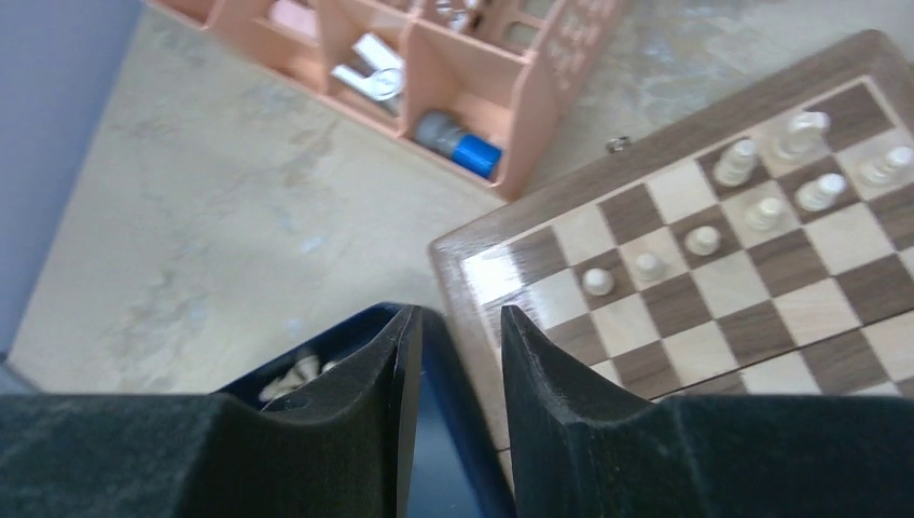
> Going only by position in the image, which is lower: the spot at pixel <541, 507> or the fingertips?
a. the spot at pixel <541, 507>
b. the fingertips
a
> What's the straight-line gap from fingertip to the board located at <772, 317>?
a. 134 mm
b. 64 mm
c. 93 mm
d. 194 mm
d
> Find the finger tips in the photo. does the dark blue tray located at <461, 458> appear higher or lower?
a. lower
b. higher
a
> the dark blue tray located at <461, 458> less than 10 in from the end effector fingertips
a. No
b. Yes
b
